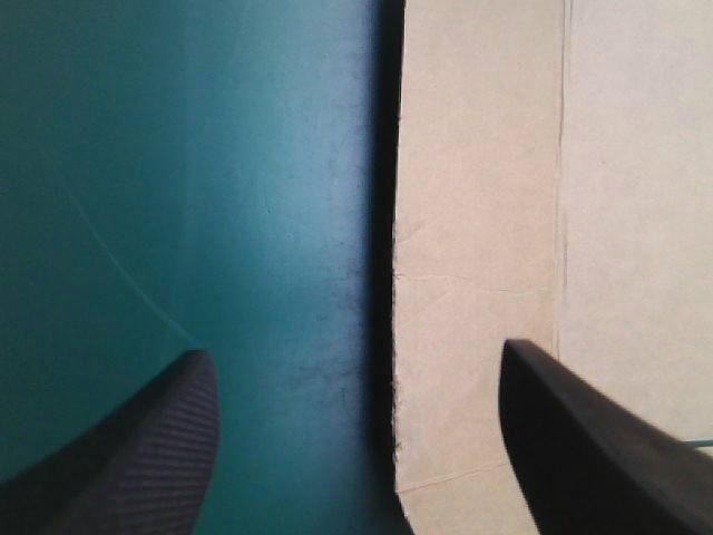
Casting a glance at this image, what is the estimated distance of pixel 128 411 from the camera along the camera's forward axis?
0.090m

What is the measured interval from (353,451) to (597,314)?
5.90 inches

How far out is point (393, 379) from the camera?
0.273 m

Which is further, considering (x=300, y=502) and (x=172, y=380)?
(x=300, y=502)

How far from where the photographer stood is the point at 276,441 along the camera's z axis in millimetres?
269

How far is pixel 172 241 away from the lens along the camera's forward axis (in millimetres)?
261

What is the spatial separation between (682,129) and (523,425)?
10.66 inches

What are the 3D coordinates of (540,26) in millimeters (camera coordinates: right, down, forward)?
(100, -114, 296)

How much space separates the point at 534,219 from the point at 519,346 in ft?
0.642

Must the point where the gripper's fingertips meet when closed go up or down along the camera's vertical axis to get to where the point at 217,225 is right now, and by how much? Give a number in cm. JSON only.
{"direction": "up", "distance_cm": 3.8}

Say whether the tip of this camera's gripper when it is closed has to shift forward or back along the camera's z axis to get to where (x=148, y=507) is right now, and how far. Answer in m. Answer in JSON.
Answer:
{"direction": "back", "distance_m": 0.036}

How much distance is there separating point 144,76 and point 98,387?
0.146 m

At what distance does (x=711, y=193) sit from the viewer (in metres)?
0.312

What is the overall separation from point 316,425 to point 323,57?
0.183 meters

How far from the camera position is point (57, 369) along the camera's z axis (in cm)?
25.2

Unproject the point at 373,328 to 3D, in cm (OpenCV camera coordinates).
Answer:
(1.1, 4.5, 27.9)

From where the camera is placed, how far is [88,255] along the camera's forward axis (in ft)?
0.835

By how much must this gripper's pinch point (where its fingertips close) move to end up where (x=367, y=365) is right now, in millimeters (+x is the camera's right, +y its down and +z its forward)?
(6, 32, 158)

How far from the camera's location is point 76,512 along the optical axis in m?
0.063

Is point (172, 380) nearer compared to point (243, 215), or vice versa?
point (172, 380)

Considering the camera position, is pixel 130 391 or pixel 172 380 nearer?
pixel 172 380

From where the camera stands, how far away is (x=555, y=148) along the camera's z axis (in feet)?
0.977

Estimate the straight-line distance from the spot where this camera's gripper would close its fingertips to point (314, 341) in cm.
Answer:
15.6

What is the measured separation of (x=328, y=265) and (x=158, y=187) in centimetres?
8.9

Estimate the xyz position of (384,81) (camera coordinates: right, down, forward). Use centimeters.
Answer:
(1.7, -8.0, 28.0)
